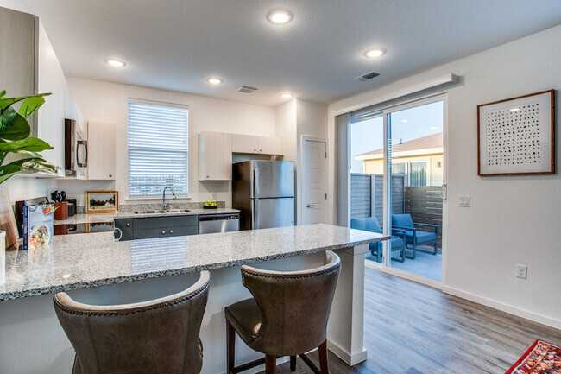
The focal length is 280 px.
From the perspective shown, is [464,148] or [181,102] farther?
[181,102]

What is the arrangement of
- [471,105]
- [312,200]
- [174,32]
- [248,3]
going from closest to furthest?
1. [248,3]
2. [174,32]
3. [471,105]
4. [312,200]

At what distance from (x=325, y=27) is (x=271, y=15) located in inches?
20.0

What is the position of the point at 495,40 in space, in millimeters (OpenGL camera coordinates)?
(2098, 1430, -2766)

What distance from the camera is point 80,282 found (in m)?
1.06

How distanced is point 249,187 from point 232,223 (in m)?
0.56

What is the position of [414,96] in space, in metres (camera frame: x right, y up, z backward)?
(1.73, 1.17, -3.66)

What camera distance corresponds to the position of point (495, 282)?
289 cm

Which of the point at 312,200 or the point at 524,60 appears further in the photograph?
the point at 312,200

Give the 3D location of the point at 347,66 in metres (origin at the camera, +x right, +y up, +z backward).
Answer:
(0.79, 1.43, -3.37)

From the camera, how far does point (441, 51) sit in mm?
2998

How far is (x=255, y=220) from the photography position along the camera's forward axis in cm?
407

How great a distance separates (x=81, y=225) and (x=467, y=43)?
431 centimetres

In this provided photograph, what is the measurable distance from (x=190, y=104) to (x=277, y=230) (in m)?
3.07

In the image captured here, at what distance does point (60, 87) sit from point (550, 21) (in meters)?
4.02

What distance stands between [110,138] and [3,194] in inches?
91.1

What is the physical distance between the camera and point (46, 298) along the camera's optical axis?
1245 mm

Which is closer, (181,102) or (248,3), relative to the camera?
(248,3)

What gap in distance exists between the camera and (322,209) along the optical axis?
4.87 metres

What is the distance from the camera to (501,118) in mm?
2844

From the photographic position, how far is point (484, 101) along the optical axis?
2994mm

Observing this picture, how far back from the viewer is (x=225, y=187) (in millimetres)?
4652

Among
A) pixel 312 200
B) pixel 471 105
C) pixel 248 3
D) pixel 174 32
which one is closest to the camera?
pixel 248 3
